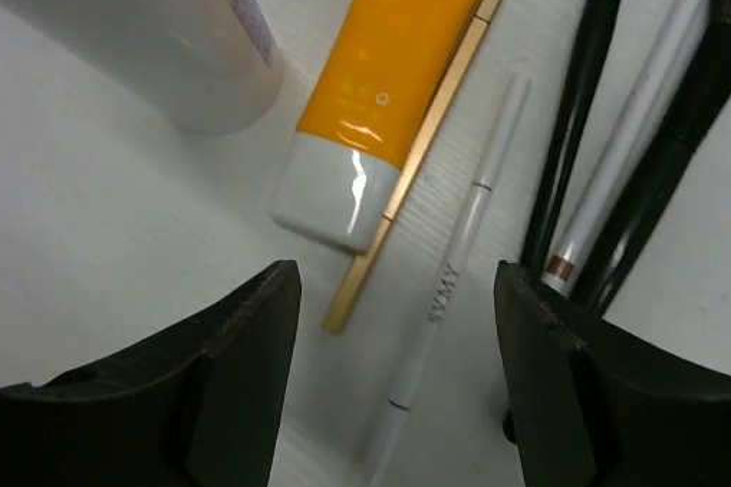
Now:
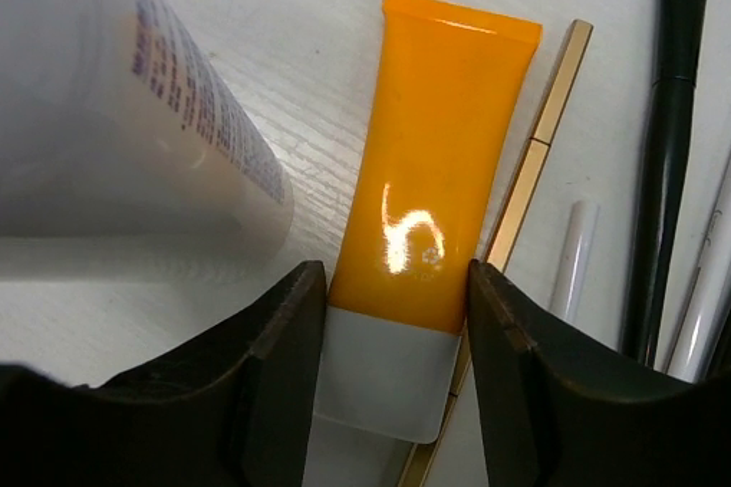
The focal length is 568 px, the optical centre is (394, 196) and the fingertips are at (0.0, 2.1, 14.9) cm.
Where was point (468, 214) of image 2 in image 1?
[420, 75]
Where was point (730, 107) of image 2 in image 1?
[656, 7]
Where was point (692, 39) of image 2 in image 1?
out of view
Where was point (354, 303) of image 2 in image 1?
[316, 130]
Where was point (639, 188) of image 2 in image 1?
[567, 69]
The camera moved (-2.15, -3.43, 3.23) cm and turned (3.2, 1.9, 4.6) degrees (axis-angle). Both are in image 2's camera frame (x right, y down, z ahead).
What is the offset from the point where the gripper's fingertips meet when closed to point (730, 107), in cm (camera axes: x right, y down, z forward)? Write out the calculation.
Same point in image 1: (656, 7)
Lens distortion: small
Corrected for the turn = (656, 7) rotated by (-3.2, -1.9, -4.6) degrees = (615, 25)
Shift in x = 615 - 730 = -115 px
Pixels from centre = 615 - 394 = 221 px
Depth = (focal length * move right - pixels from centre * move ahead) / shift = (568 * (-2.15) - 221 * 3.23) / (-115) = (-1221.2 - 713.83) / (-115) = -1935.03 / (-115) = 16.8 cm
Right of the camera ≈ 10.1 cm
Down from the camera ≈ -2.7 cm
From the fingertips = (right, down, depth) - fingertips = (10.1, -2.7, 16.8) - (0.0, 2.1, 14.9) = (10.1, -4.8, 1.9) cm
Would the fingertips close on that exact spot? no
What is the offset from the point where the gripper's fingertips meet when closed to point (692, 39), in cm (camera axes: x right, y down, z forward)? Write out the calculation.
Same point in image 1: out of view, so can't triangulate
Depth ≈ 16.4 cm
Right of the camera = (x - centre x) * depth / focal length = (692 - 394) * 16.4 / 568 = 8.6 cm
Down from the camera = (y - centre y) * depth / focal length = (39 - 196) * 16.4 / 568 = -4.5 cm
From the fingertips = (right, down, depth) - fingertips = (8.6, -4.5, 16.4) - (0.0, 2.1, 14.9) = (8.6, -6.6, 1.5) cm
Would the fingertips close on that exact spot? no
